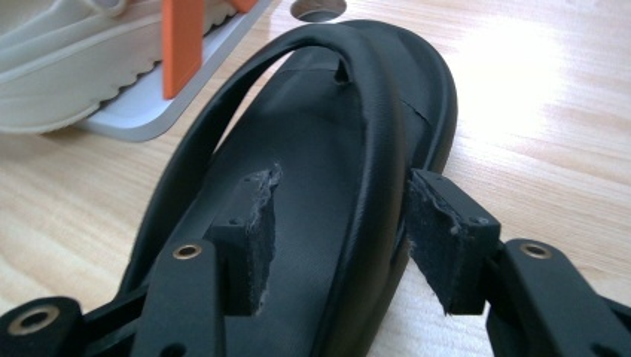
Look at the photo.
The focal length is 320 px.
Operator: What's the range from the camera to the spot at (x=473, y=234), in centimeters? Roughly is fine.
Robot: 7
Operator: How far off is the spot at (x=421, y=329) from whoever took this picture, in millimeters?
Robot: 131
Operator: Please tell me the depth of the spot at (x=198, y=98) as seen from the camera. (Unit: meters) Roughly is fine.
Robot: 0.23
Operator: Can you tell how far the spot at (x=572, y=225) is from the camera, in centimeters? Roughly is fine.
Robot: 15
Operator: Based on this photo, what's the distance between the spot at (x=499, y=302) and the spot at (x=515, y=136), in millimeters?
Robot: 148
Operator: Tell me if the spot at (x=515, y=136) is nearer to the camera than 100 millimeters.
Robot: nope
